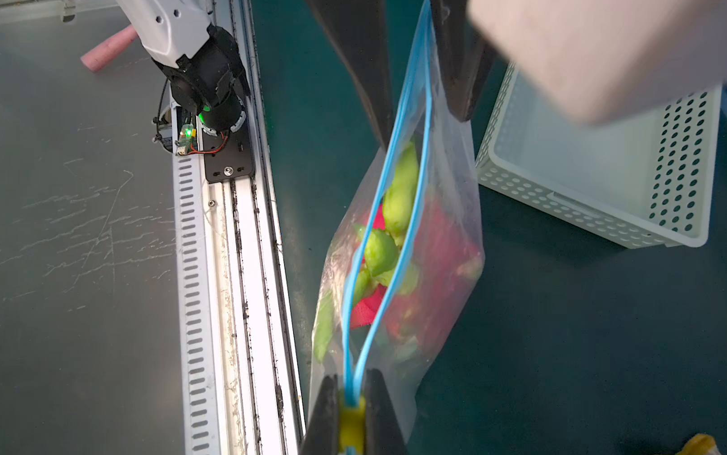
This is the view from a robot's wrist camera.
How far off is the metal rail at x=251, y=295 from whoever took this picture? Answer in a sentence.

From the viewpoint of this photo, the metal rail at x=251, y=295 is 38.8 centimeters away.

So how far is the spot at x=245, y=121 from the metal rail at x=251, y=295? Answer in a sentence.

The straight-line distance between the spot at x=245, y=121 and the metal rail at x=251, y=295 is 24.3 centimeters.

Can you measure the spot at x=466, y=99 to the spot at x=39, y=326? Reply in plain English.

Straight-line distance, the spot at x=466, y=99 to the spot at x=39, y=326: 54.3 centimeters.

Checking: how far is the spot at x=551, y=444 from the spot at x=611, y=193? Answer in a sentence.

The spot at x=551, y=444 and the spot at x=611, y=193 are 33.0 centimeters apart.

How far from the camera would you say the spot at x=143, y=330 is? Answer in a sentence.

The spot at x=143, y=330 lies at roughly 36.6 centimeters from the camera.

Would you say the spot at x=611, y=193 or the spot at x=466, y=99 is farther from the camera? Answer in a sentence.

Of the spot at x=611, y=193 and the spot at x=466, y=99, the camera is farther from the spot at x=611, y=193.

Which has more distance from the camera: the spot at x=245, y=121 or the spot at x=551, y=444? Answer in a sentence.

Given the spot at x=551, y=444 and the spot at x=245, y=121, the farther one from the lens is the spot at x=245, y=121.

